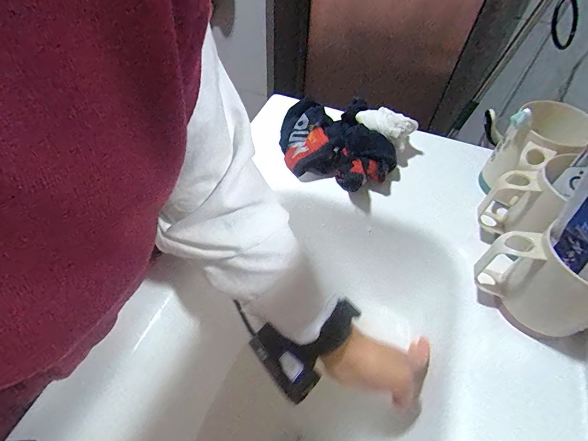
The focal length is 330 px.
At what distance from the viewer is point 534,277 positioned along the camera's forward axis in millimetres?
308

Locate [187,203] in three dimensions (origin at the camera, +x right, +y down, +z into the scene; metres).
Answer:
(-0.087, -0.014, 0.264)

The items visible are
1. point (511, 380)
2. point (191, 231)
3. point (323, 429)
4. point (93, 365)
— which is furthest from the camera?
point (323, 429)

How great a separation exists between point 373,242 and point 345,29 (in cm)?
109.0

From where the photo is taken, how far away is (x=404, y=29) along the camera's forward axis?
3.319 ft

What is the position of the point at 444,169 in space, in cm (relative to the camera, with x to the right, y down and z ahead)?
(20.4, -7.0, 47.0)

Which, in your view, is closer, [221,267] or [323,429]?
[221,267]

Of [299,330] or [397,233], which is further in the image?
[397,233]

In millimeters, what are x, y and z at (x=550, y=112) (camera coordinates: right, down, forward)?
(281, -119, 386)

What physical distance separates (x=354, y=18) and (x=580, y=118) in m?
1.018

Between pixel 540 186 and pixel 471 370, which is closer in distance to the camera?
pixel 540 186

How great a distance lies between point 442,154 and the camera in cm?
48.8

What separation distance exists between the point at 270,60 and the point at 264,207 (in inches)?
38.62

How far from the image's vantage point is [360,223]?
44.9 centimetres

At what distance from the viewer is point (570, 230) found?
278 millimetres

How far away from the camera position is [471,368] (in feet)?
1.331

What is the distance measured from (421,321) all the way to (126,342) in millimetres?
355

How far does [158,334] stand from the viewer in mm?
358

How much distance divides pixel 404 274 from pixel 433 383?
0.138 metres

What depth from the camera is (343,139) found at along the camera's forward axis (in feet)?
1.499

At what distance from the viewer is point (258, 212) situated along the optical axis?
289 millimetres

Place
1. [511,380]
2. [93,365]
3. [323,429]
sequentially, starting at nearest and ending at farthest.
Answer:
[93,365] < [511,380] < [323,429]

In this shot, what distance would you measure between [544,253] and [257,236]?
239 millimetres
